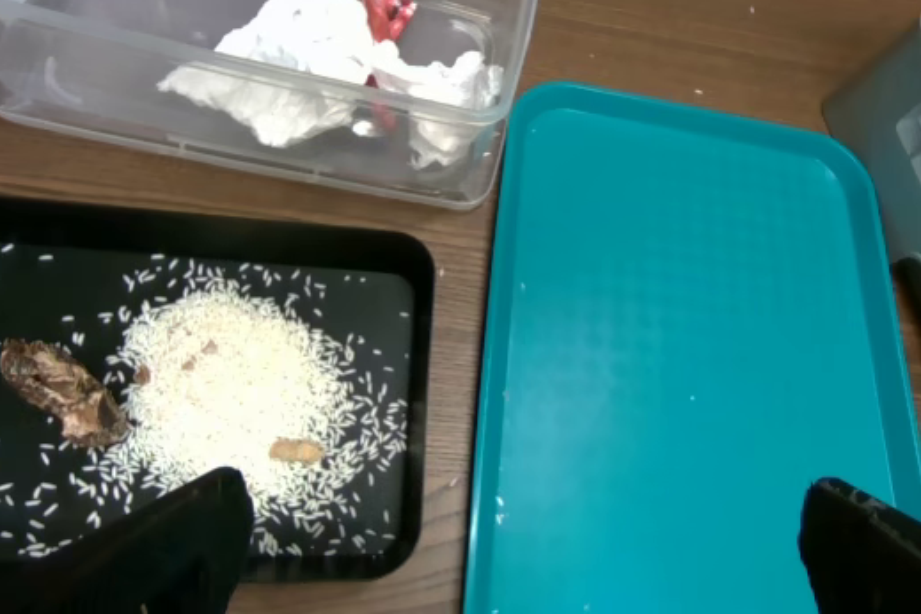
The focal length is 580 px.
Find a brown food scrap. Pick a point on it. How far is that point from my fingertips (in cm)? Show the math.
Where the fingertips would meet: pixel (522, 500), depth: about 9.5 cm
Brown food scrap: pixel (48, 377), depth: about 28.1 cm
Ahead = object depth - fingertip depth = 28.1 - 9.5 = 18.6 cm
Right of the fingertips: about -23.5 cm
Down from the fingertips: about 0.6 cm
Total distance = sqrt(ahead^2 + right^2 + down^2) = sqrt(18.6^2 + (-23.5)^2 + 0.6^2) = 30.0 cm
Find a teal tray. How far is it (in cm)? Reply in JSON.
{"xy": [694, 385], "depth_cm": 38.3}
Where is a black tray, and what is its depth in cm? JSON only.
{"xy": [98, 240], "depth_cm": 32.7}
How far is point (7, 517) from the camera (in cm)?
28.0
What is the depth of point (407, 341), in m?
0.35
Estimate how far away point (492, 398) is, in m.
0.34
